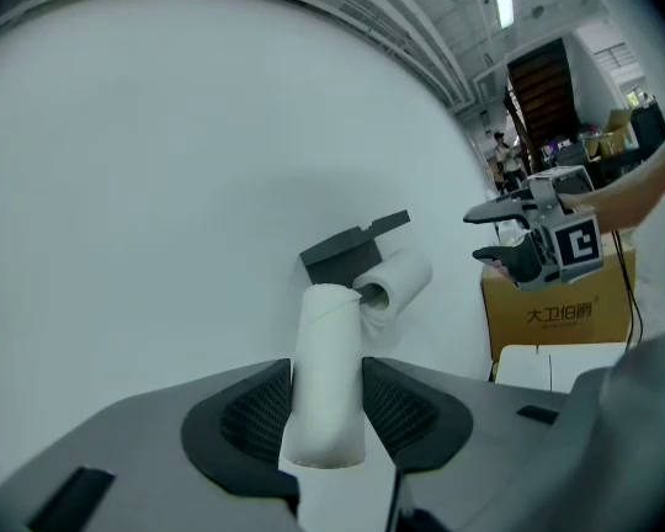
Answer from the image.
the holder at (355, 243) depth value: 22 cm
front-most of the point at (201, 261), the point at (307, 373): the point at (307, 373)
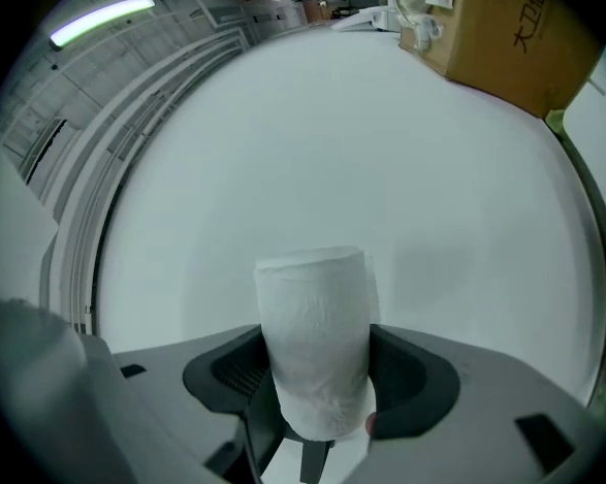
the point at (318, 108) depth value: 32 cm
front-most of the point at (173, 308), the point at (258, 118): the point at (173, 308)
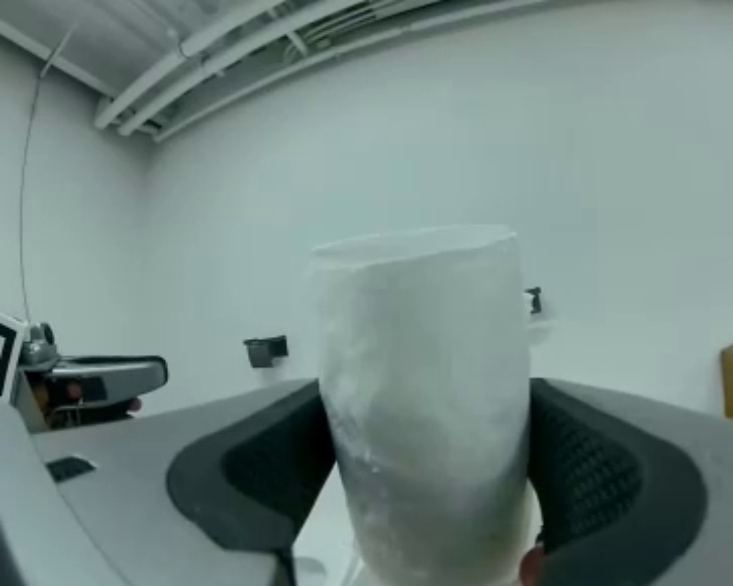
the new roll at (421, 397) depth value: 8 cm
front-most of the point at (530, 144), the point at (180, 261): the point at (530, 144)
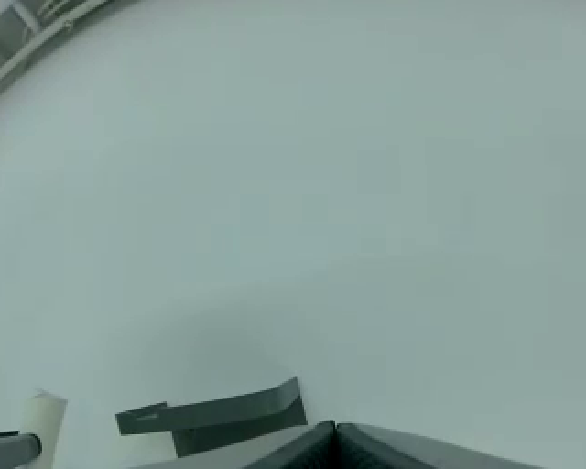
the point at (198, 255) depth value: 37 cm
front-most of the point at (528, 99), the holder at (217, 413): the holder at (217, 413)
